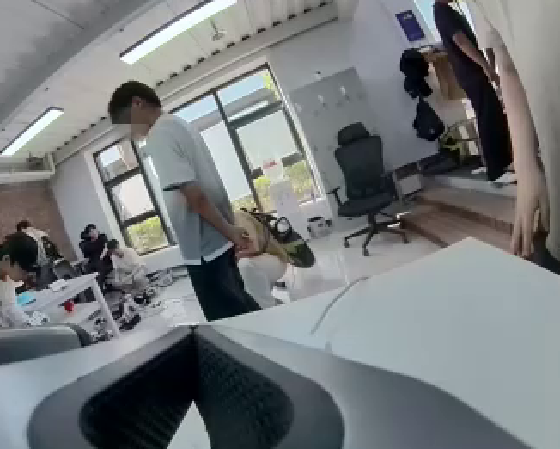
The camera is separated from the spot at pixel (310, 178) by 3932 mm.
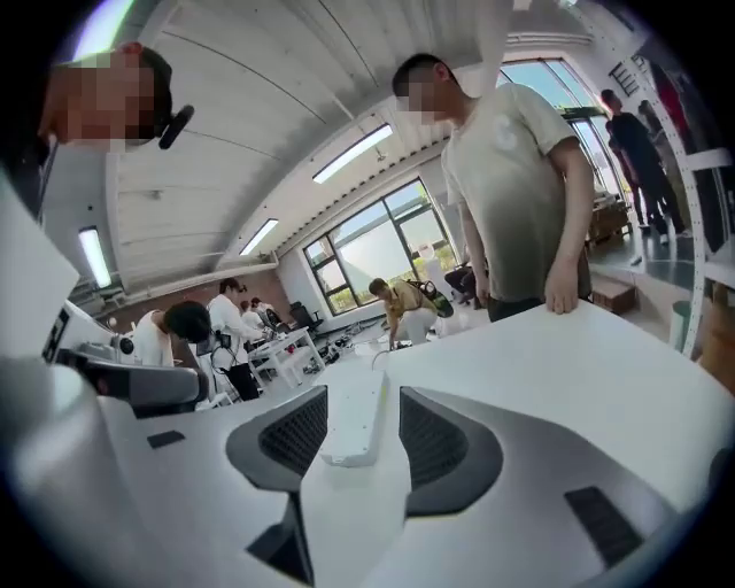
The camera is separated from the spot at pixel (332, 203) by 3538 mm.
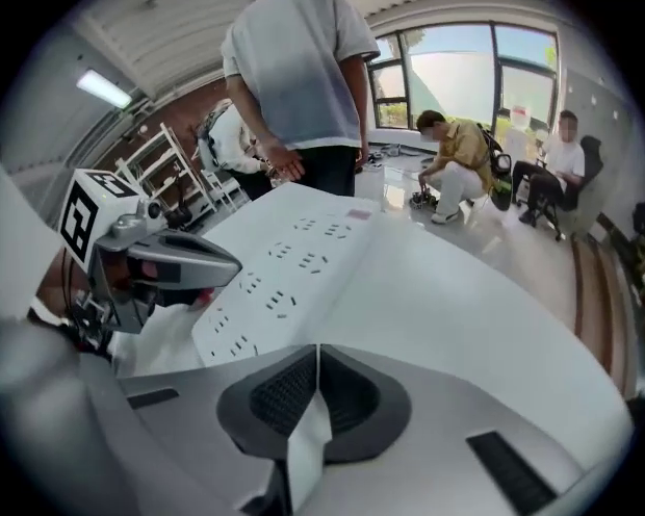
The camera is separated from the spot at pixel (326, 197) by 266 mm.
